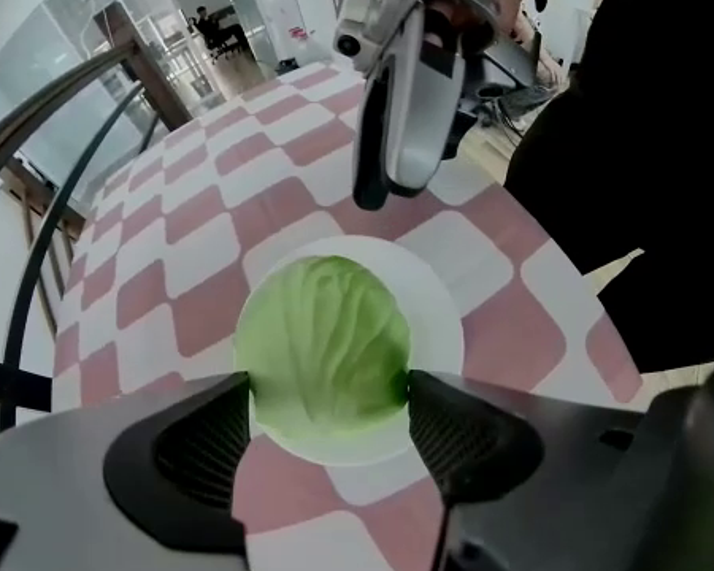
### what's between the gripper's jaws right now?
a pale green cabbage-like item is between the jaws, and they seem to be touching it.

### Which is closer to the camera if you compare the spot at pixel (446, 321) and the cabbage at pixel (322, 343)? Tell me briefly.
The cabbage at pixel (322, 343) is nearer.

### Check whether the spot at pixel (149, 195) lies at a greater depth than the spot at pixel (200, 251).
Yes

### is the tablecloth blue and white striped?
no, it has a pinkish-red and white checkered pattern.

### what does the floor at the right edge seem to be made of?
light-coloured wood, or something like it

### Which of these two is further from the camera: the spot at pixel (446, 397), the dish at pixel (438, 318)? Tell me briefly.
I'd go with the dish at pixel (438, 318).

